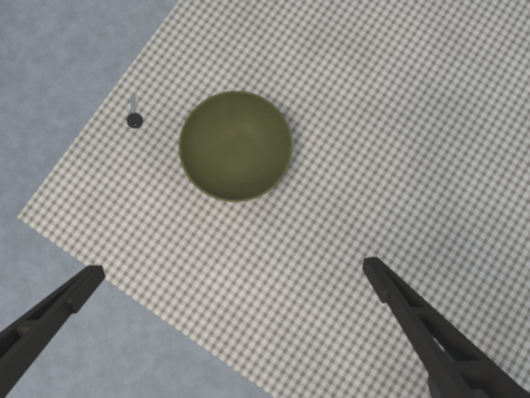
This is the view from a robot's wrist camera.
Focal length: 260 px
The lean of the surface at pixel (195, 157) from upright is 37°.
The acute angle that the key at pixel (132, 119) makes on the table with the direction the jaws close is 85°.
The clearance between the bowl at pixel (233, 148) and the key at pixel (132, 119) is 8.8 cm.
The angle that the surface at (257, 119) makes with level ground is 46°.
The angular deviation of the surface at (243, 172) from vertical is 88°.
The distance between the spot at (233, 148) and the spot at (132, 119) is 15.6 cm.
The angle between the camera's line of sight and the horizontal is 84°.
